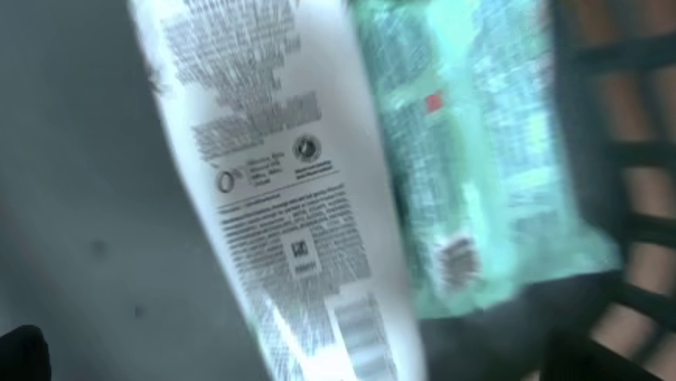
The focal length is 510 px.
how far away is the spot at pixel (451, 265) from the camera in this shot 17.1 cm
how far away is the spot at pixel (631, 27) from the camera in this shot 15.4 cm
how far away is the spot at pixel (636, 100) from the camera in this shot 16.6 cm
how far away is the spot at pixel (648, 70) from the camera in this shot 15.7 cm
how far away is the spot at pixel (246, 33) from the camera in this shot 13.9 cm
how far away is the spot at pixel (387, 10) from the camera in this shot 14.6 cm
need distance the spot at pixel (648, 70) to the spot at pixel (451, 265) 8.2 cm
